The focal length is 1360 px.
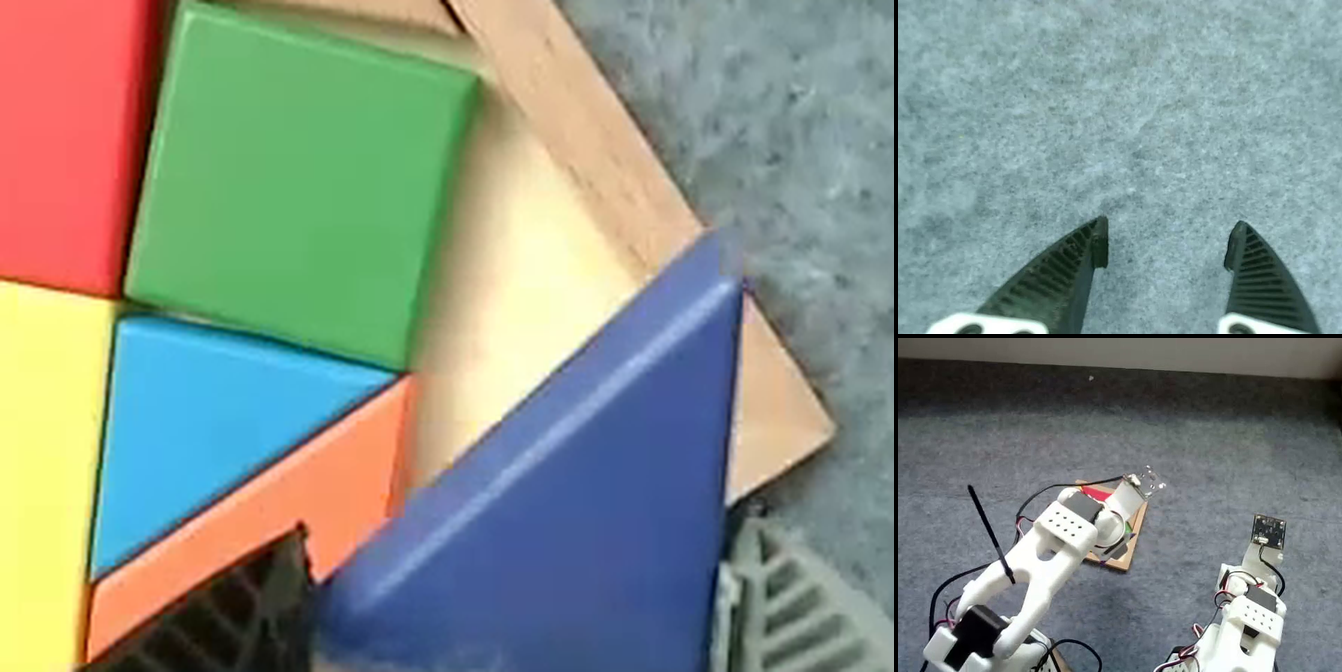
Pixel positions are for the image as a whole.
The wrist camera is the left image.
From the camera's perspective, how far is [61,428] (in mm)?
165

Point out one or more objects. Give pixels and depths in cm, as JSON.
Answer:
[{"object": "blue triangle", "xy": [572, 509], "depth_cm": 11.6}]

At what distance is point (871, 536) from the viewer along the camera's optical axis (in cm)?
17.0

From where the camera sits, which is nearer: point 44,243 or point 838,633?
point 838,633

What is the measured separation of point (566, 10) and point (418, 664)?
8.0 centimetres

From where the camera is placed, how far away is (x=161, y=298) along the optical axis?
0.161m

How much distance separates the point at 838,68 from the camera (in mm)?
160

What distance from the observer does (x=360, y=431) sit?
16.2 centimetres

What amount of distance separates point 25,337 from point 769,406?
0.089 m

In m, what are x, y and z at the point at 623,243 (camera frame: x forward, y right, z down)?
(0.162, 0.021, -0.011)

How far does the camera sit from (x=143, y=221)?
160mm

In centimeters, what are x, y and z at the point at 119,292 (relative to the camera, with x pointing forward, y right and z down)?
(16.3, -3.9, -0.5)

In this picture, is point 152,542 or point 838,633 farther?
point 152,542

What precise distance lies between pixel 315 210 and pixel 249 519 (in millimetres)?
39

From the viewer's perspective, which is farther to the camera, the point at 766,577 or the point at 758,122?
the point at 758,122

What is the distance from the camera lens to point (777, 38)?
0.160 meters

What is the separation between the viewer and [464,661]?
0.394ft

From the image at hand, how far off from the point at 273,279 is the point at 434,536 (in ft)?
0.172
